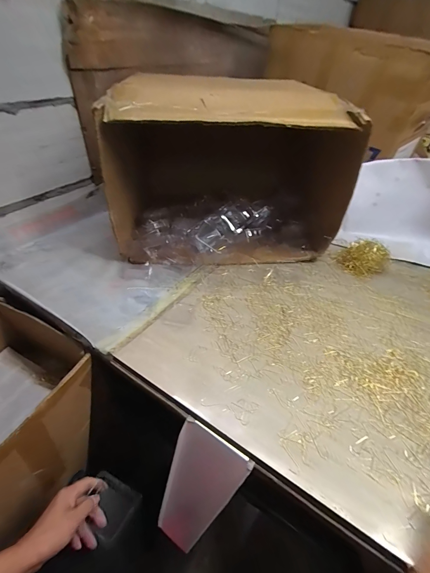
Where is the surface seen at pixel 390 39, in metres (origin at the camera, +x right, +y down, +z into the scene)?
(0.504, -0.711, 0.804)

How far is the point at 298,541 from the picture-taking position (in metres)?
0.84

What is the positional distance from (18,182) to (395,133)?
3.793ft

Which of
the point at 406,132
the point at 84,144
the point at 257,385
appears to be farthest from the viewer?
the point at 406,132

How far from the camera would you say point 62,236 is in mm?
849

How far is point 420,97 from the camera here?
0.85 meters

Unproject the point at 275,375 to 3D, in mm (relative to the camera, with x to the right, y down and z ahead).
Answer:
(109, 159, 500)

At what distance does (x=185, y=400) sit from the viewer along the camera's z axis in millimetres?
459

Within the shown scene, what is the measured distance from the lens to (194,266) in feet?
2.42

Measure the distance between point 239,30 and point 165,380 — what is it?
121.6cm

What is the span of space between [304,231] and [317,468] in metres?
0.62

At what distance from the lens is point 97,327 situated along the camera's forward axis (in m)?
0.57

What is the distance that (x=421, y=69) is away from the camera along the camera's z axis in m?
0.80

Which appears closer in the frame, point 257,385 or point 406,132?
point 257,385

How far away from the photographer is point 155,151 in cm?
66.8

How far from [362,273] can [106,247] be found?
2.297ft

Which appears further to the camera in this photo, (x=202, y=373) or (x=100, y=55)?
(x=100, y=55)

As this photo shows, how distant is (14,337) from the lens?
720 mm

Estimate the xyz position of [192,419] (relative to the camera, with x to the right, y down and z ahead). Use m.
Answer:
(-0.036, 0.211, 0.445)

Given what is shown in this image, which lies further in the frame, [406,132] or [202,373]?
[406,132]

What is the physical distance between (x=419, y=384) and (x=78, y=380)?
2.036ft

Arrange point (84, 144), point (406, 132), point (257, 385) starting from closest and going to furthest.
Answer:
point (257, 385) → point (84, 144) → point (406, 132)

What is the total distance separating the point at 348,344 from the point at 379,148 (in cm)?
80.7
